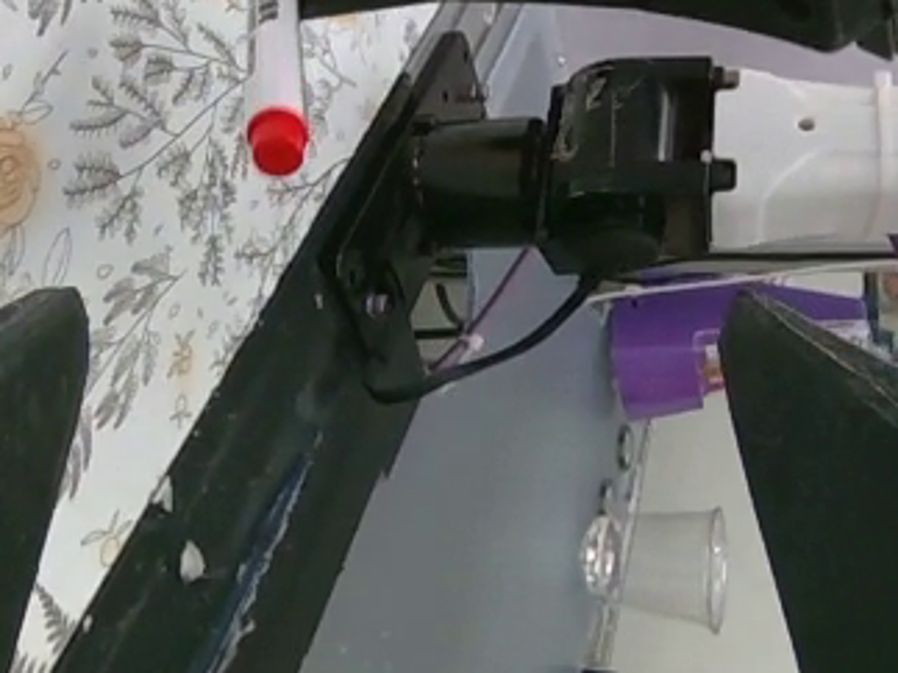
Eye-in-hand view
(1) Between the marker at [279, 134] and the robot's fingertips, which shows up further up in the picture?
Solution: The marker at [279, 134] is further up in the picture.
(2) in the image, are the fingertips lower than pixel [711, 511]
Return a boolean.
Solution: False.
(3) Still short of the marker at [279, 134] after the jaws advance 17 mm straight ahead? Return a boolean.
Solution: true
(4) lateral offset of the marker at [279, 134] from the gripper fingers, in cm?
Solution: About 2 cm to the left, I think.
